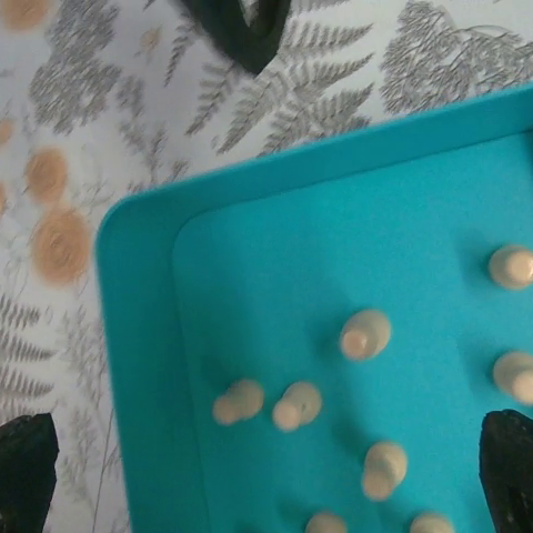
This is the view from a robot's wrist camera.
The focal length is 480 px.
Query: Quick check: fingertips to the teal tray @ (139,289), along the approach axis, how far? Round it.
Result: Still 4 in.
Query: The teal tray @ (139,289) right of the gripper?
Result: no
